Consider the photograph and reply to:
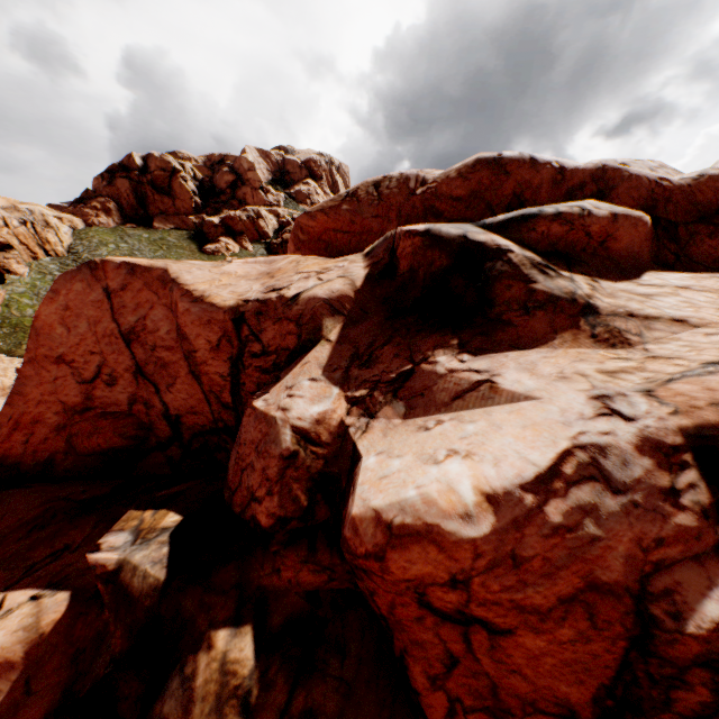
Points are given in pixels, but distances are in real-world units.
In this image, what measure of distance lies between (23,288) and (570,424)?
5103 cm

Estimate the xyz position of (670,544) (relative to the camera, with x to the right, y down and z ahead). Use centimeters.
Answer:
(533, 317, 617)

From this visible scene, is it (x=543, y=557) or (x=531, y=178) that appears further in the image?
(x=531, y=178)

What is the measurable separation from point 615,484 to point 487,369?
496 centimetres

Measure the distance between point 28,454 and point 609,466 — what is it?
2532cm

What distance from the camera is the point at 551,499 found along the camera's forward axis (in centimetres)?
655

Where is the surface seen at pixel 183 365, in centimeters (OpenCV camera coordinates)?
(-860, 30, 1759)

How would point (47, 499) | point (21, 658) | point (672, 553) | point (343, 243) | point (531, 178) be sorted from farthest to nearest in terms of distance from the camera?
point (343, 243)
point (531, 178)
point (47, 499)
point (21, 658)
point (672, 553)

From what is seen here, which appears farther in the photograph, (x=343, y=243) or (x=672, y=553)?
(x=343, y=243)

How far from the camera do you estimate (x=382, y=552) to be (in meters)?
6.97

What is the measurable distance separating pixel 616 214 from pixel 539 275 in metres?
5.54

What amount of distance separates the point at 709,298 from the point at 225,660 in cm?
1776

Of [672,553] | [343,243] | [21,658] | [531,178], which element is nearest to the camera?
[672,553]

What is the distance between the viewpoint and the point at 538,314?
12.5 meters

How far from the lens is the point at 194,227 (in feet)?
201

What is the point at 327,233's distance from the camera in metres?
23.6

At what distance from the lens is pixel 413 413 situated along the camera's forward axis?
11.4 meters

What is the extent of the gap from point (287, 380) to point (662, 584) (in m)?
10.8

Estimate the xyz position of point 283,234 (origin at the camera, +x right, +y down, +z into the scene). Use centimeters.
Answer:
(-1382, -2282, 6550)

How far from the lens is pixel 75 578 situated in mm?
12039

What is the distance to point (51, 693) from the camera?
33.1 feet

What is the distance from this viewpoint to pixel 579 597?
640 centimetres
